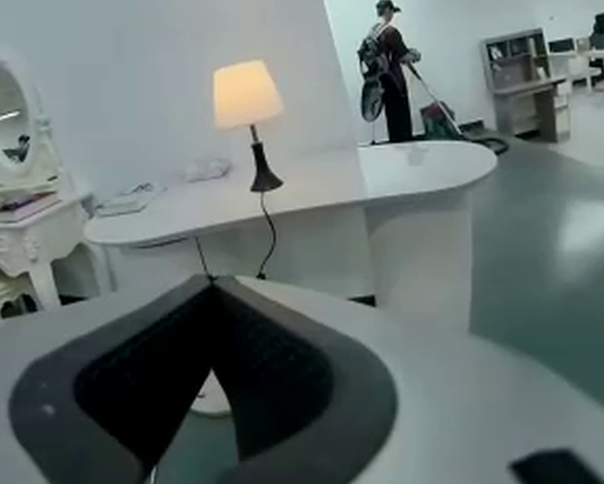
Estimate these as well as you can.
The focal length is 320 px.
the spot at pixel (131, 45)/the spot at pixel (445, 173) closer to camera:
spot at pixel (445, 173)
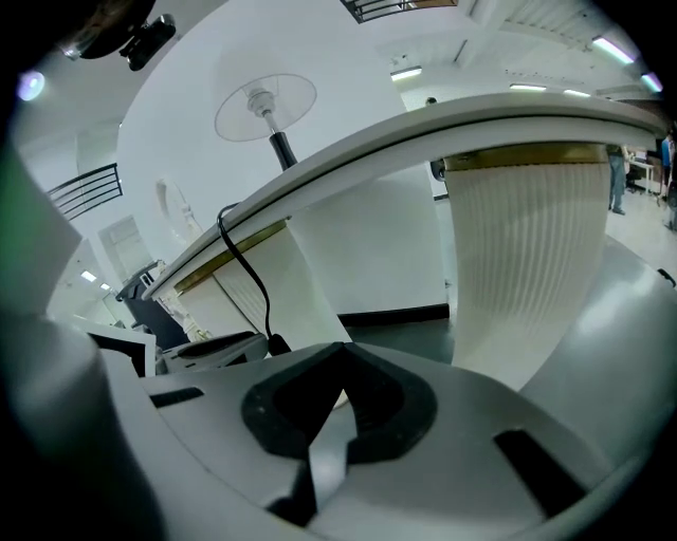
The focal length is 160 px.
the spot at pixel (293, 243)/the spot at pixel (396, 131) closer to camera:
spot at pixel (396, 131)
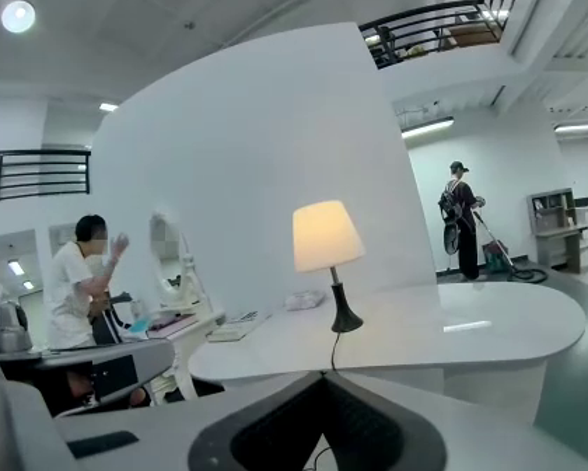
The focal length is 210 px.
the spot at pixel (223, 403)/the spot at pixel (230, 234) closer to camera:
spot at pixel (223, 403)
